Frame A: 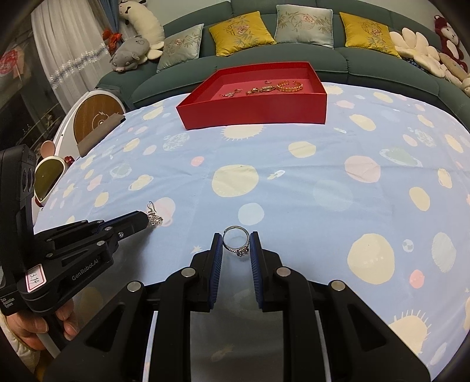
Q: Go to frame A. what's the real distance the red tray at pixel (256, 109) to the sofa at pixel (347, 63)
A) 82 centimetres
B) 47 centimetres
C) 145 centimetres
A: A
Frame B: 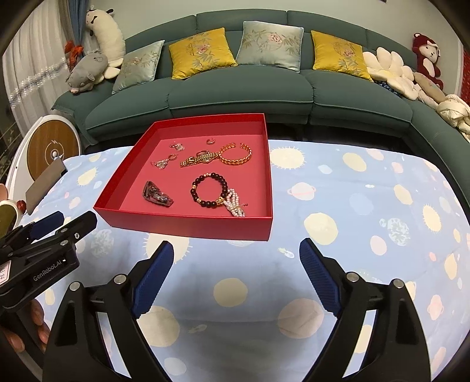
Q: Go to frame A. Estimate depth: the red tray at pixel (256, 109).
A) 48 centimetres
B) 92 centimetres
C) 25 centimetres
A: C
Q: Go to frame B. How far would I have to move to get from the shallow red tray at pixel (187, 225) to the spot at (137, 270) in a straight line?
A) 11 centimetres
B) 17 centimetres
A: A
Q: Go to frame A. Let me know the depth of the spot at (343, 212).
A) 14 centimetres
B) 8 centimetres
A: A
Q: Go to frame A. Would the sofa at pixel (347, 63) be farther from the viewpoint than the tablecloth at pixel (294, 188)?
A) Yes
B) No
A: A
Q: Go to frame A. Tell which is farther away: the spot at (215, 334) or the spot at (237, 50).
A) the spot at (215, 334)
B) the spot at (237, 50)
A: B
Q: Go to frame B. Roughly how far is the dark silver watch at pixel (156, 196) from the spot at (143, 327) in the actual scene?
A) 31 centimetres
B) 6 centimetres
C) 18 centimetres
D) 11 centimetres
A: C
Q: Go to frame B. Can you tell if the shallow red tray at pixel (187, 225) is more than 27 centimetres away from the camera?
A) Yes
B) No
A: B
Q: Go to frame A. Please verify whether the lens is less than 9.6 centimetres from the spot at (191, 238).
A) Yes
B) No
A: B
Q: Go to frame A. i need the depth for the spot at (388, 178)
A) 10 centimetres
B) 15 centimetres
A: B
